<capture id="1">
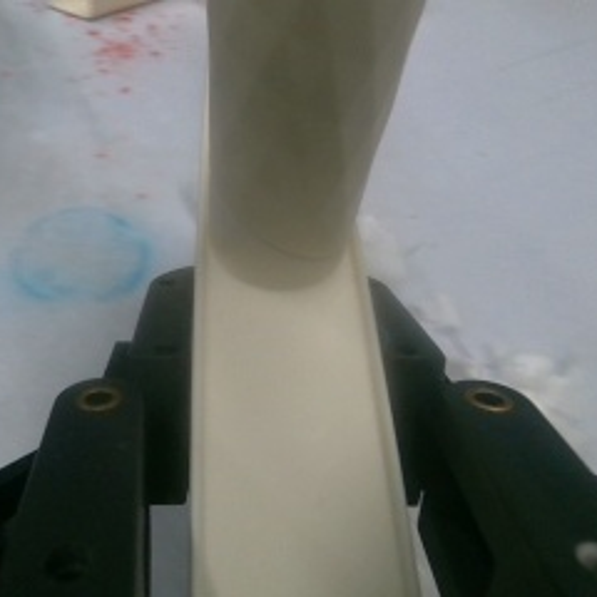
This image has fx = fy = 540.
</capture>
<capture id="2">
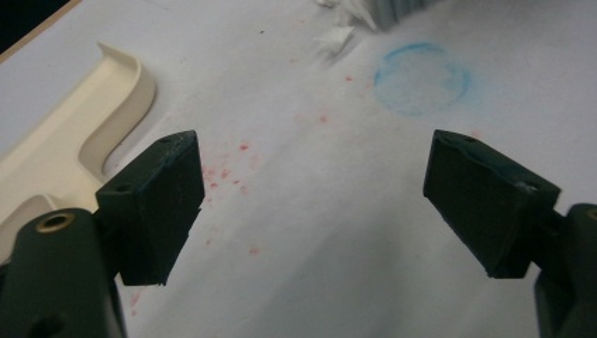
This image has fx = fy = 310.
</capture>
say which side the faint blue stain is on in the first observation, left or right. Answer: Left.
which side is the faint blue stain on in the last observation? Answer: Right.
